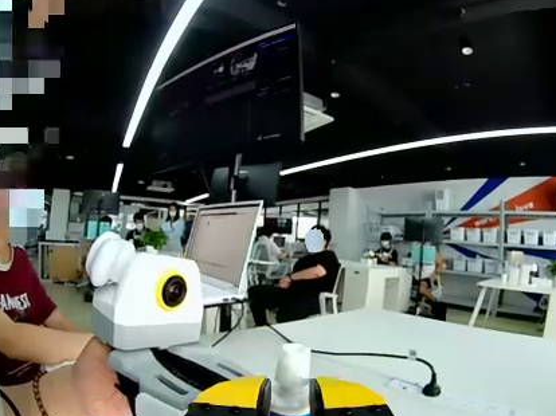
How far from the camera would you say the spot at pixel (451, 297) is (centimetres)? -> 406.5
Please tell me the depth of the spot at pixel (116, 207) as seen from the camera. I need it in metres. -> 3.665
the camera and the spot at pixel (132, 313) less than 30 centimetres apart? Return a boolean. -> true
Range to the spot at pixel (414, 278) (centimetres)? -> 379.3
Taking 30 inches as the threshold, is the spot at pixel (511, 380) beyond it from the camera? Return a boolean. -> false
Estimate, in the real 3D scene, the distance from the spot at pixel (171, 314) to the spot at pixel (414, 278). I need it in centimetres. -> 429.9
